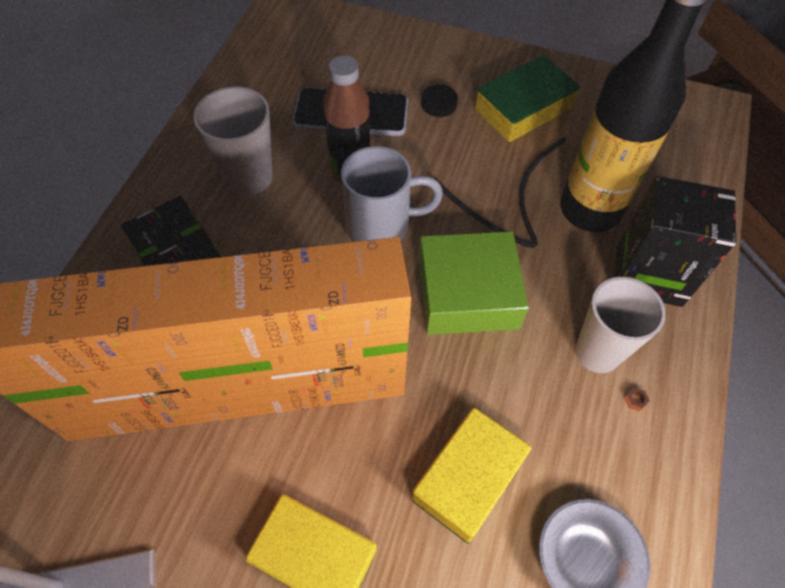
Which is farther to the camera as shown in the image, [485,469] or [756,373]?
[756,373]

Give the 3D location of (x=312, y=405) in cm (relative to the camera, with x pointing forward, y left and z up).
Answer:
(63.8, 8.0, -11.1)

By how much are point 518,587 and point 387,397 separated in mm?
211

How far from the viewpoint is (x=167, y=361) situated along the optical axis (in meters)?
0.509

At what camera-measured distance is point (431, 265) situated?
67.4 cm

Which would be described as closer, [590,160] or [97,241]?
[590,160]

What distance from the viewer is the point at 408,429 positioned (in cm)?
63.4

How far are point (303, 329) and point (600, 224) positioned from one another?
16.16 inches

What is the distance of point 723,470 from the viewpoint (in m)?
1.249

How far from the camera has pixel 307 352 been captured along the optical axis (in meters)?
0.533

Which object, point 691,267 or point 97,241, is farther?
point 97,241

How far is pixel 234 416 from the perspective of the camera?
63.2 cm

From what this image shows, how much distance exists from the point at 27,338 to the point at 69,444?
0.208m

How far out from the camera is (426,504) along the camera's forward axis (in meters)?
0.568

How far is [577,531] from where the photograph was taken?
1.916 feet

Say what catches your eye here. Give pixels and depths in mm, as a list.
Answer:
- sponge [526,97]: 815 mm
- nut [641,395]: 649 mm

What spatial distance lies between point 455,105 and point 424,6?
1267 millimetres

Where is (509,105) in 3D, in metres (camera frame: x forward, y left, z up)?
(0.807, -0.148, 0.238)
